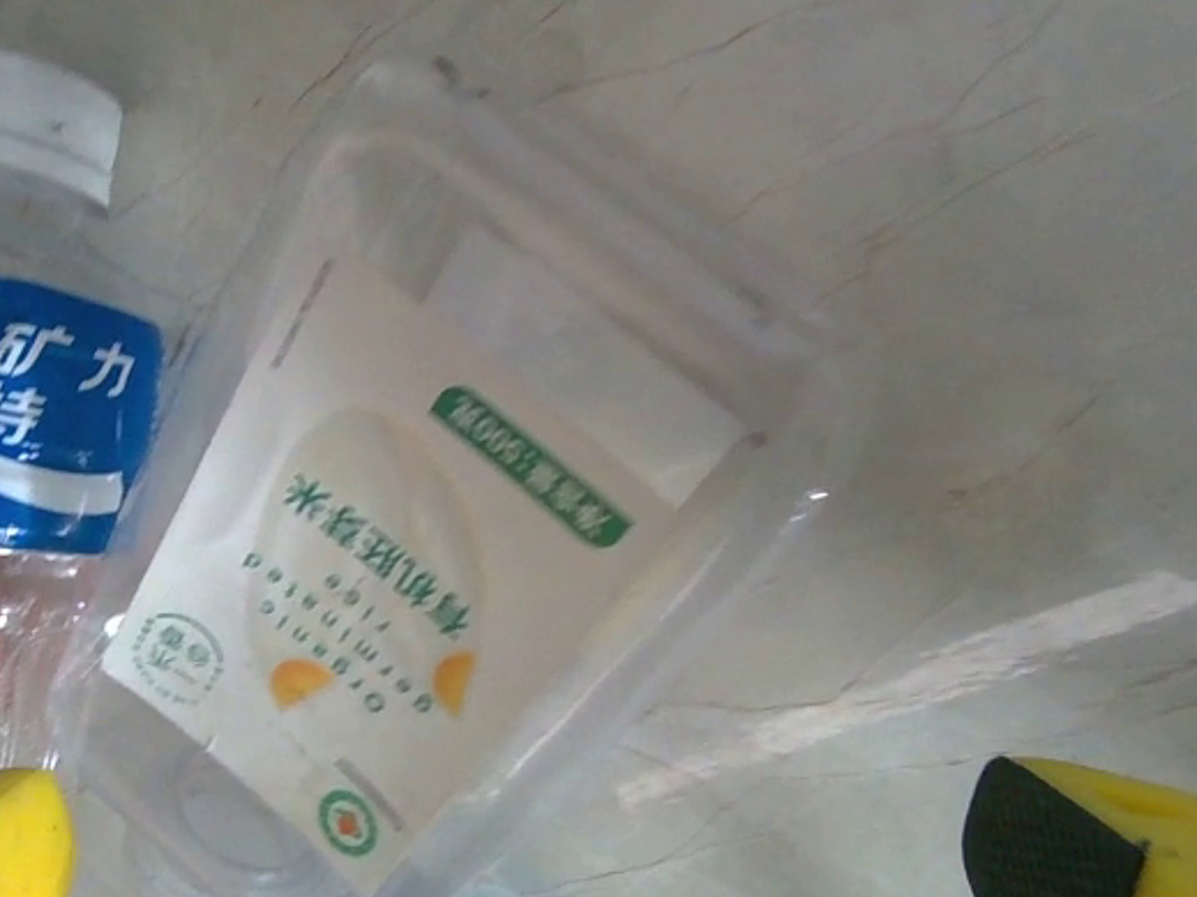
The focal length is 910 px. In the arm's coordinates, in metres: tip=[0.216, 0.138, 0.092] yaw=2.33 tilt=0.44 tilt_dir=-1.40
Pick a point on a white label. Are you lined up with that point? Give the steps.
White label: pixel (423, 628)
Going straight down, the gripper lands at: (675, 569)
Offset right in the picture ≈ -0.026 m
Offset up in the picture ≈ 0.004 m
Picture right, in the arm's axes = (cos(yaw), sin(yaw)) = (cos(2.33), sin(2.33)) = (-0.688, 0.725)
Picture up, in the arm's axes = (-sin(yaw), cos(yaw)) = (-0.725, -0.688)
Move = offset right × picture right + offset up × picture up = -0.026 × (-0.688, 0.725) + 0.004 × (-0.725, -0.688) = (0.015, -0.022) m
Target = tip + move = (0.216, 0.138) + (0.015, -0.022) = (0.231, 0.116) m
Distance to move = √(0.015² + (-0.022)²) = 0.027 m
Lined up (within 0.02 m)? 0.027 ≥ 0.02, so no
